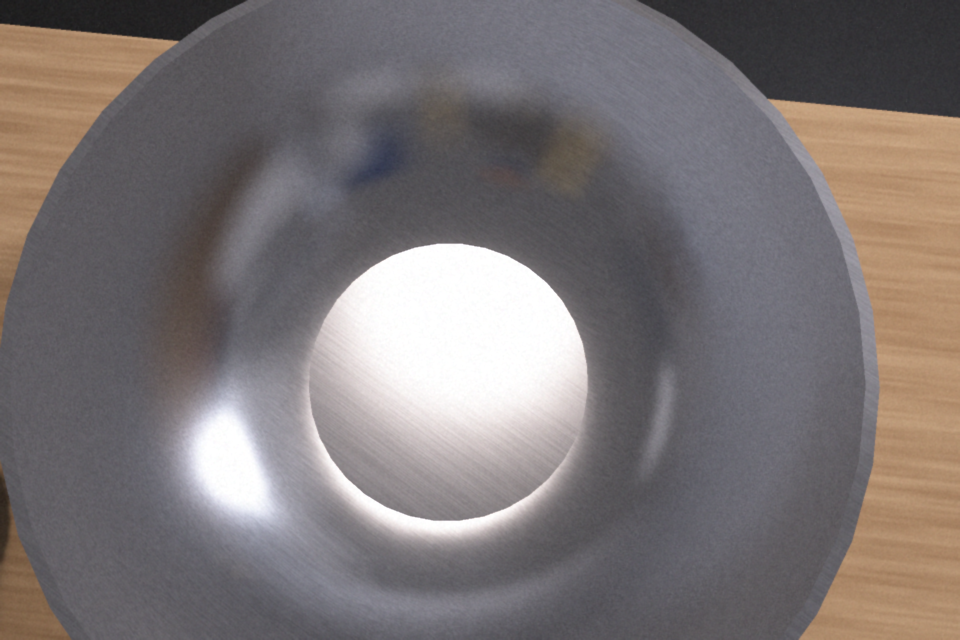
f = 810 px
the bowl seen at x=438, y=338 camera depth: 0.231 m
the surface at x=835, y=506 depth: 0.170 m
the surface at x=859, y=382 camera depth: 0.174 m
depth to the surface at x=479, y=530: 0.220 m
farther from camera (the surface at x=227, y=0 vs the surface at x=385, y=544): the surface at x=227, y=0
